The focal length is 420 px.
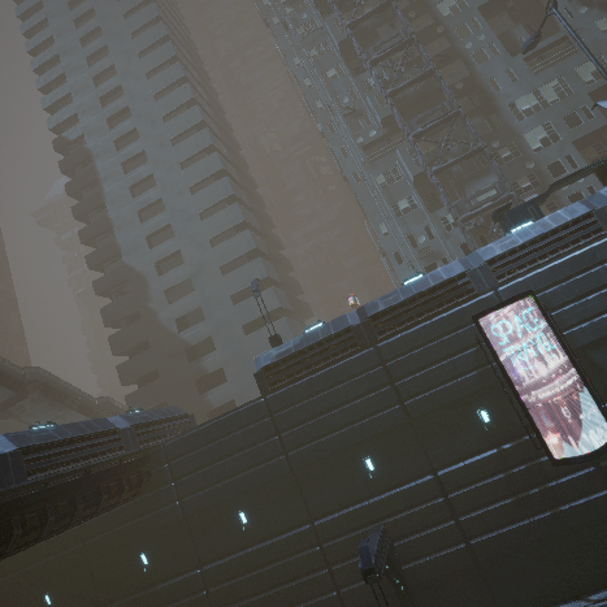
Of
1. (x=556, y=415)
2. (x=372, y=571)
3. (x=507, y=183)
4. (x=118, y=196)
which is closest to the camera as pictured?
(x=372, y=571)

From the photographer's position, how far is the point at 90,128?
149ft

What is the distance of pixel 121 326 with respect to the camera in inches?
1623

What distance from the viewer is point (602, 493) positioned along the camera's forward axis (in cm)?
1618

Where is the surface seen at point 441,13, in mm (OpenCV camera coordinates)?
(12399, -26084, 35788)

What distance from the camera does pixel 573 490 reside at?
16437mm

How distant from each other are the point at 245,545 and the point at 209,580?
227cm

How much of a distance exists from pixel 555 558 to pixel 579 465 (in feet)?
12.2

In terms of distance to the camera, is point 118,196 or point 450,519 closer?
point 450,519

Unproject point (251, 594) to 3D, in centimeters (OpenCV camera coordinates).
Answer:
(-233, 1319, 1963)

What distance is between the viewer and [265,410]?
810 inches

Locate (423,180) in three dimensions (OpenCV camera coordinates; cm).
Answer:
(1015, -1050, 3438)

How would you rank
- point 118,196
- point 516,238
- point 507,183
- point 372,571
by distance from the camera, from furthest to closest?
point 118,196 → point 507,183 → point 516,238 → point 372,571

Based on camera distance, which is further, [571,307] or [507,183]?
[507,183]

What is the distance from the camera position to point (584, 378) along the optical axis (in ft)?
54.0

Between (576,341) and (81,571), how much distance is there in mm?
26386

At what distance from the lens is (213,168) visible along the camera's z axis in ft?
132

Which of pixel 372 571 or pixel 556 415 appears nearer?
pixel 372 571

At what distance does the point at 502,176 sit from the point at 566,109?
8916 mm

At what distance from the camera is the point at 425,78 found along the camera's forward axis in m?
33.2

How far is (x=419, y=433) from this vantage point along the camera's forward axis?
61.0 ft

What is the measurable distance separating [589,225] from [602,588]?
14.6 meters

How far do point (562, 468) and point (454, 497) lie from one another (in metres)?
4.44
